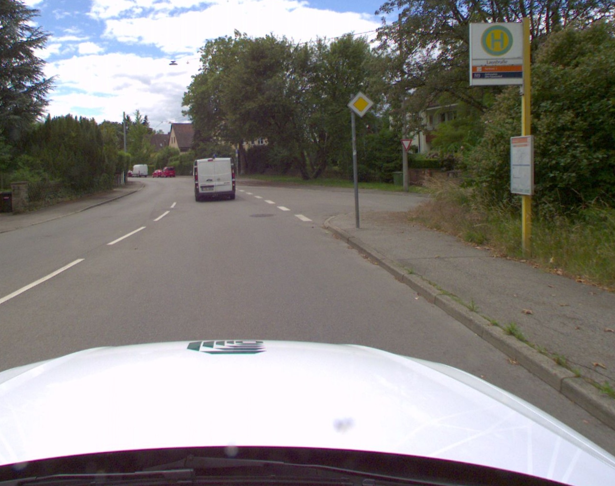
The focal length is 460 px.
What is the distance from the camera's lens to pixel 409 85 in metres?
13.0

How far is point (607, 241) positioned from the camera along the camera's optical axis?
6.44 metres

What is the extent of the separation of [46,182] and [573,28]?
69.0ft

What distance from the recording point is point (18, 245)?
9.64 metres

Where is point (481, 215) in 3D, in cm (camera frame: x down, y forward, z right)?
(-57, 938, 308)

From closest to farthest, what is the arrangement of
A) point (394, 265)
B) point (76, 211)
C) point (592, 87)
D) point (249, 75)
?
point (394, 265)
point (592, 87)
point (76, 211)
point (249, 75)

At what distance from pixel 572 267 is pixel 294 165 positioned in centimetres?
4187

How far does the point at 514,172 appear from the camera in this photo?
7617mm

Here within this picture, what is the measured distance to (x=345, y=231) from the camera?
33.6 feet

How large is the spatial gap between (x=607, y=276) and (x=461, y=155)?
4101 millimetres

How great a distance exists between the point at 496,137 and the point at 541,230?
2320mm

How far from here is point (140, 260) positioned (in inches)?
296

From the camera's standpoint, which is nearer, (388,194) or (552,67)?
(552,67)

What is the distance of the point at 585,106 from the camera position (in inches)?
313

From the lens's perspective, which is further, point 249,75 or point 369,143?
point 369,143

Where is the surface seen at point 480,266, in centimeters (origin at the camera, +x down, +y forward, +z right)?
(25, 690, 219)

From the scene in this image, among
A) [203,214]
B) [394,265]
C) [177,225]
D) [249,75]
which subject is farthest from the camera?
[249,75]

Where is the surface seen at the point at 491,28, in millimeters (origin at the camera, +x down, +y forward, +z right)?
(-3119, 7037, 2629)

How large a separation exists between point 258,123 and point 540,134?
28.5 meters

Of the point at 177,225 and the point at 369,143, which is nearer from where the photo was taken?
the point at 177,225

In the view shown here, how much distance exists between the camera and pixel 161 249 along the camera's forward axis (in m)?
8.53

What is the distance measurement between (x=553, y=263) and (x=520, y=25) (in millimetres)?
3354

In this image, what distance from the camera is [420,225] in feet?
36.0
